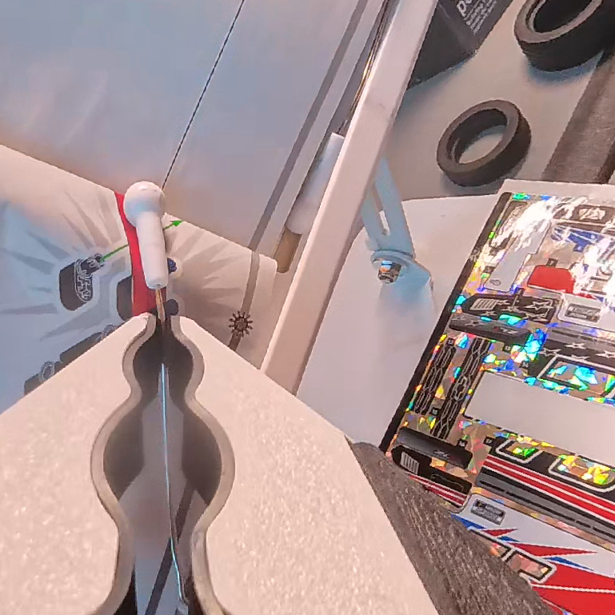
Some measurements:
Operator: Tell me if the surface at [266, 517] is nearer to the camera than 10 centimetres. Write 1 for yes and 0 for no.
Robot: 1
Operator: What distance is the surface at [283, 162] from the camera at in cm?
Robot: 17.3
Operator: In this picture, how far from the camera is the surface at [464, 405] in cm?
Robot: 30.2
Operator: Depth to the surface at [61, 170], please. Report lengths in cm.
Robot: 14.5
